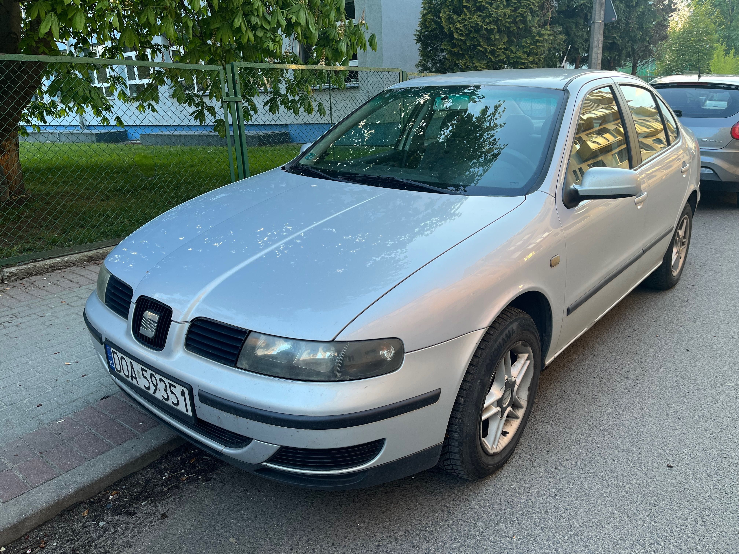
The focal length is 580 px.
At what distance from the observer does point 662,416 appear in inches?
118

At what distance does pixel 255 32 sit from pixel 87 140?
274cm

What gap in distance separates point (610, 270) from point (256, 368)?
2.15m

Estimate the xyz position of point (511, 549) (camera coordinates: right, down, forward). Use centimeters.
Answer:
(53, 102, 216)

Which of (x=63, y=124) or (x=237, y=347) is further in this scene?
(x=63, y=124)

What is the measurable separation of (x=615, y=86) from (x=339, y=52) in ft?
13.2

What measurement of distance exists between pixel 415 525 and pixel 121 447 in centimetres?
141

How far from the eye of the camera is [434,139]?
10.3ft

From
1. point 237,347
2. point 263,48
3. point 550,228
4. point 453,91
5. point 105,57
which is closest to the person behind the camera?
point 237,347

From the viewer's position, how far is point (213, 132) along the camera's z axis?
274 inches

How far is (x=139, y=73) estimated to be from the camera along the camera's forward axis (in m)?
6.41

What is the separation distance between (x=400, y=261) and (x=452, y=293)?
0.75ft

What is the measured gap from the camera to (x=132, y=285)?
2.41 meters

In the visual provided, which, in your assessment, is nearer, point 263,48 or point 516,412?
point 516,412

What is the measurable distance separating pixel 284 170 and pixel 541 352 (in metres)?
1.82

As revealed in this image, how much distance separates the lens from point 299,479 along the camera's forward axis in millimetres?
2041

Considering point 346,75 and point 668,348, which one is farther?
point 346,75

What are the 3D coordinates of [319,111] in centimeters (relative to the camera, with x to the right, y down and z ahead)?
(-64, -210, 732)

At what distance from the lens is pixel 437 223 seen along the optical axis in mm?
2436

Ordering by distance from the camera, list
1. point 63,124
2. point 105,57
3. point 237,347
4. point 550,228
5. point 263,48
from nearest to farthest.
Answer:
point 237,347 < point 550,228 < point 263,48 < point 105,57 < point 63,124

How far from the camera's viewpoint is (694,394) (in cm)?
322

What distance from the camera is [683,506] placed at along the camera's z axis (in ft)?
7.75

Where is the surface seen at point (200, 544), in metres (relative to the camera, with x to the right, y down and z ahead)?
(-0.65, 1.03, 2.23)
